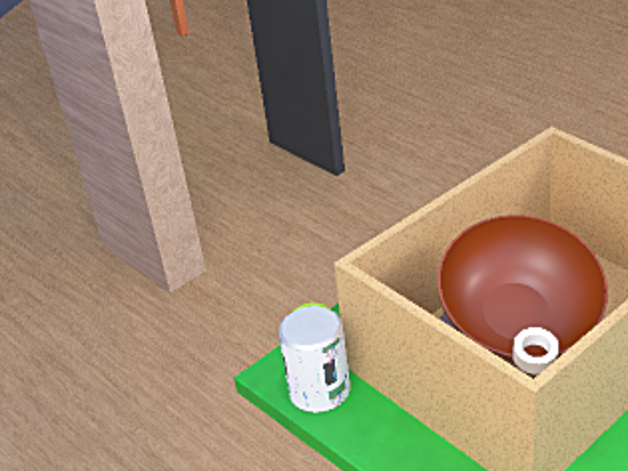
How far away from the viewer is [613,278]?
1.300 meters

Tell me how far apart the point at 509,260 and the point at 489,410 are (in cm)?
23.6

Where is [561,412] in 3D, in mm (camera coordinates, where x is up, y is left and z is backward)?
(-185, -257, -994)

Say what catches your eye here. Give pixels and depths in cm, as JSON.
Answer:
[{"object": "bowl", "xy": [521, 284], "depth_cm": 117.7}, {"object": "can", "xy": [315, 358], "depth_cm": 112.0}]

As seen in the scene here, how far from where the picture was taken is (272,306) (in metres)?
2.535

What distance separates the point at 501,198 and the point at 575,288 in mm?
187

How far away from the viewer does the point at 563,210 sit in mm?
1357

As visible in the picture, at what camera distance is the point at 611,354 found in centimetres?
102.0

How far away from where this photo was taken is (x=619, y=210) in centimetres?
126.9

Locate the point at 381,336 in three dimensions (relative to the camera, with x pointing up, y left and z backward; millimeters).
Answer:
(-117, -78, -1123)

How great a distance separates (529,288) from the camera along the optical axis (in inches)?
46.17

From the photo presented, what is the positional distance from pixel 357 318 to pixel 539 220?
250 millimetres

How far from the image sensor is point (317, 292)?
2.557 m

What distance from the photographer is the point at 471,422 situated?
1.056m
